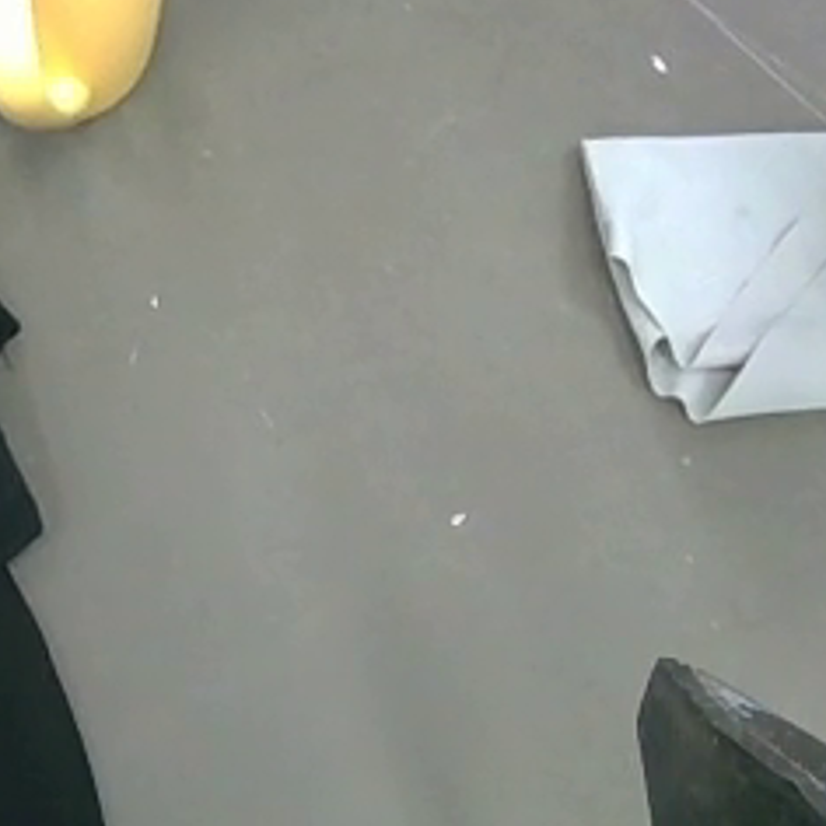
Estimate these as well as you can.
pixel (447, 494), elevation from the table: 0.0 cm
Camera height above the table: 34.0 cm
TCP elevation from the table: 19.4 cm
